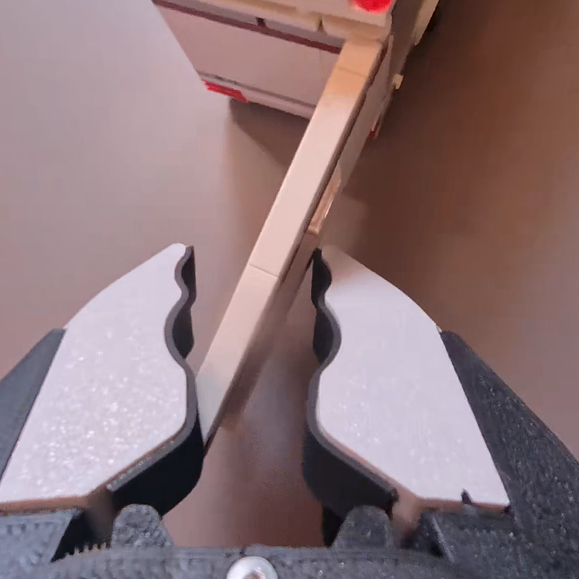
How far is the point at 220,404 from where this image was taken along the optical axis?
0.10m

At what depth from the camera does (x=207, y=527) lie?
0.17 metres

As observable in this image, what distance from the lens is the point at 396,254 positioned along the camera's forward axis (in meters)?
0.17

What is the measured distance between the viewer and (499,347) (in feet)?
0.52

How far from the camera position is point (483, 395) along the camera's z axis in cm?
8.3

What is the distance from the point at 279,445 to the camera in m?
0.17

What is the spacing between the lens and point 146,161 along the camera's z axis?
18.0 centimetres

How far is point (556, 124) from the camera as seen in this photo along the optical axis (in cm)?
16.1

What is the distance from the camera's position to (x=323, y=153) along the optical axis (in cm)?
10.2
